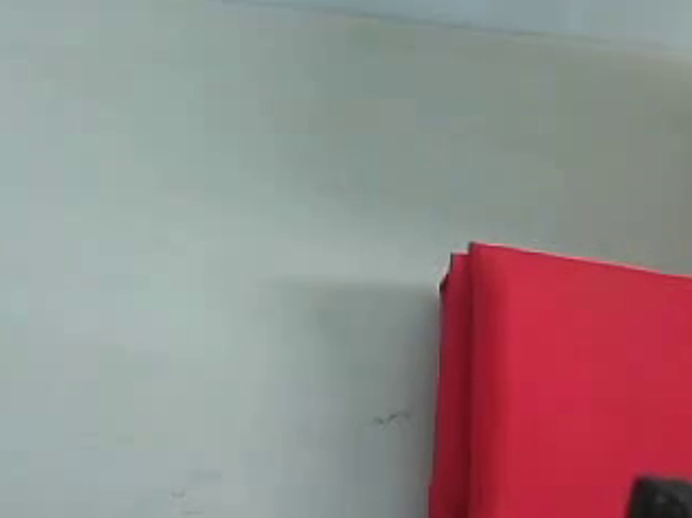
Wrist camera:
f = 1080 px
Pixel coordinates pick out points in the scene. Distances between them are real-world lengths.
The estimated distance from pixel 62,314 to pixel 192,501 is 11.0cm.
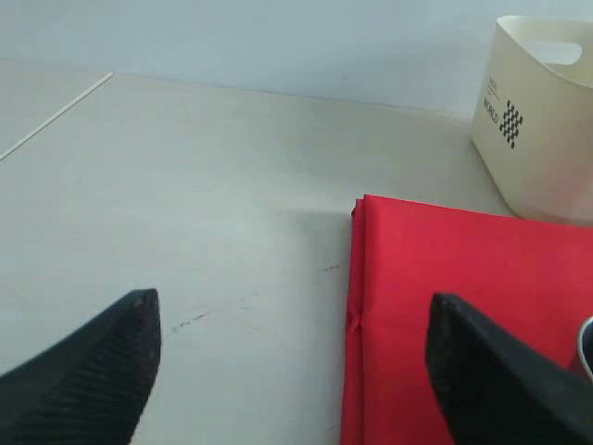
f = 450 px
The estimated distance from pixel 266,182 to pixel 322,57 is 25.5cm.
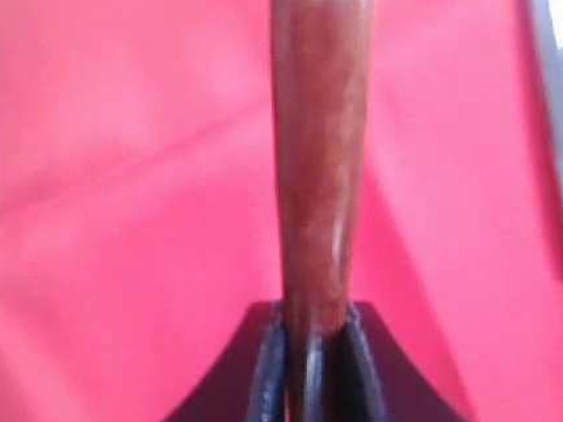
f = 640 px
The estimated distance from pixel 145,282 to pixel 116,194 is 3.1cm.
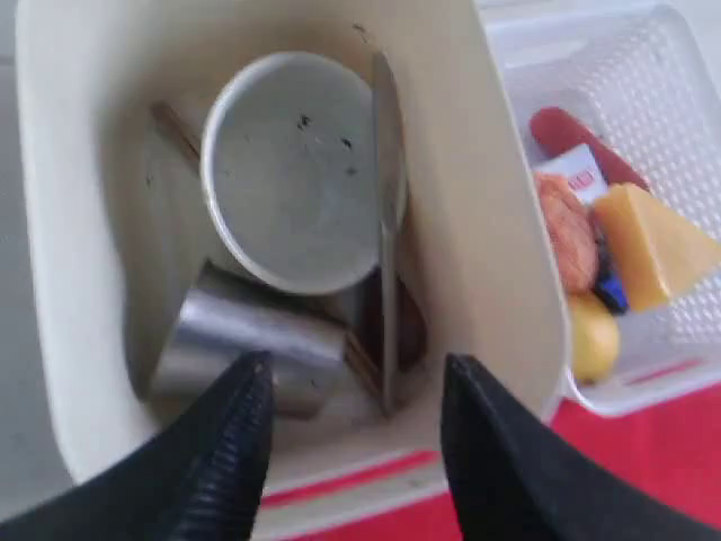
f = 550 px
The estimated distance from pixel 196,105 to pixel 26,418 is 19.8cm.
